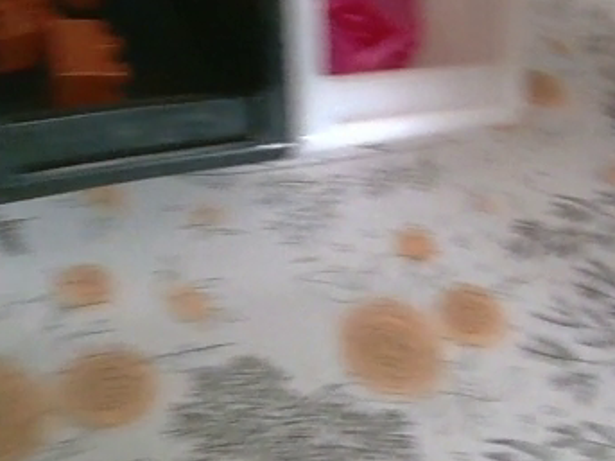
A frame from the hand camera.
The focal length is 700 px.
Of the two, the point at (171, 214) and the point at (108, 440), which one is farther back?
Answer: The point at (171, 214).
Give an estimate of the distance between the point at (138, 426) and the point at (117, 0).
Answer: 21.2 cm.
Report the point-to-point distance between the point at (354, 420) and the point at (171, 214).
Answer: 10.7 cm.
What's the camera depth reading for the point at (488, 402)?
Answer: 26.7 cm.
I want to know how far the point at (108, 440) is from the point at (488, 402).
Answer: 14.1 cm.
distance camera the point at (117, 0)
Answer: 33.8 cm.
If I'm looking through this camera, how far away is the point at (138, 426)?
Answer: 22.5 cm.
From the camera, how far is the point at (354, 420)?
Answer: 24.7 cm.
